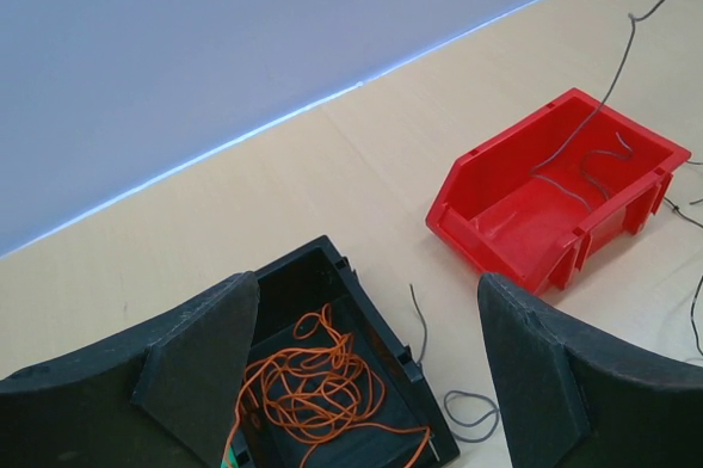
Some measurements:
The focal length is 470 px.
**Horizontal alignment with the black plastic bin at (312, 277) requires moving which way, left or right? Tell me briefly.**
For alignment with the black plastic bin at (312, 277), the direction of travel is left.

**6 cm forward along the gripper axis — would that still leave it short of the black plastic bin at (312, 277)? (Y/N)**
Y

